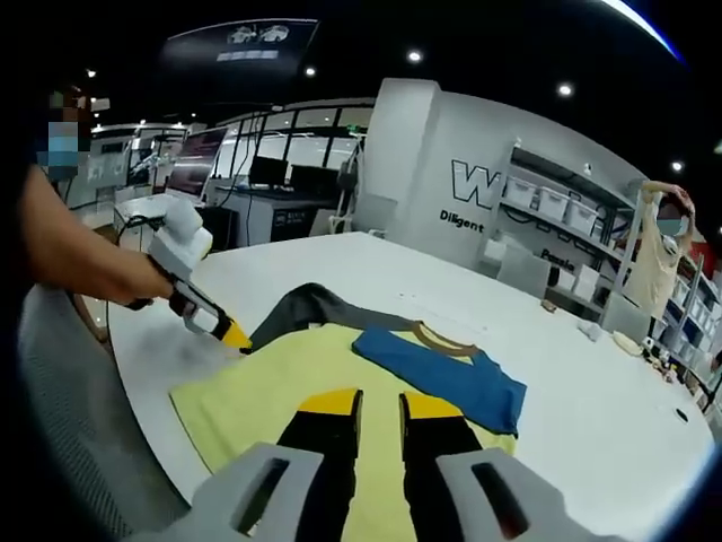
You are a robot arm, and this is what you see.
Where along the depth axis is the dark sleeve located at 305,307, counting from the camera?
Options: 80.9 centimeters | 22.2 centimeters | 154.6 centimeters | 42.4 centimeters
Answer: 42.4 centimeters
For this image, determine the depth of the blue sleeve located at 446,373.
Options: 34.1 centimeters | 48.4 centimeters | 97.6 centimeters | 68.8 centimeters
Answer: 34.1 centimeters
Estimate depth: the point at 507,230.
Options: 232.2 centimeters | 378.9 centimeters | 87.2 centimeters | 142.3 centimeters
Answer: 232.2 centimeters
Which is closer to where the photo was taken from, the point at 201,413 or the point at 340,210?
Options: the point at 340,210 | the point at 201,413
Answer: the point at 201,413
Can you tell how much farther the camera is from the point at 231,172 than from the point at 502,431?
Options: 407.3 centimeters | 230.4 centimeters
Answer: 407.3 centimeters
